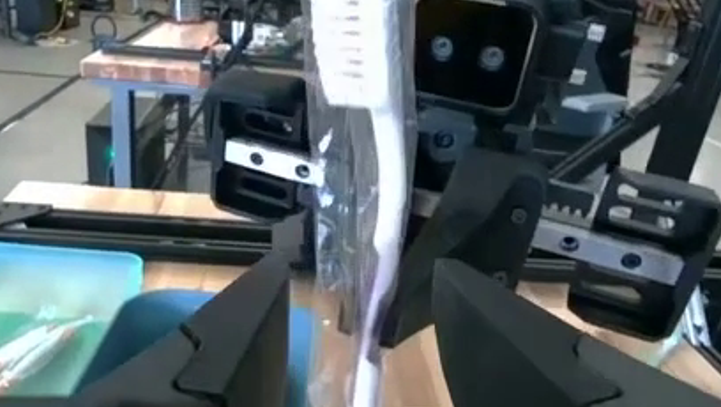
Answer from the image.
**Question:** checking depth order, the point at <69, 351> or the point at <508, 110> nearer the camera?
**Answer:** point at <508, 110>

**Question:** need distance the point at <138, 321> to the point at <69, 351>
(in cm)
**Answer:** 9.4

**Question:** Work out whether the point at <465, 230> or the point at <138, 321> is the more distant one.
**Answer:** point at <138, 321>

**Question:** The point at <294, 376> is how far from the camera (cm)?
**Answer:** 43.3

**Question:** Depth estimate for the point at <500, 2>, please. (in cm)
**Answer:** 19.9

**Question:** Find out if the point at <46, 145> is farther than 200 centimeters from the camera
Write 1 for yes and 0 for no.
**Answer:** 1

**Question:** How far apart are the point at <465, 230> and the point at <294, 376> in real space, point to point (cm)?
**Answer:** 29.2

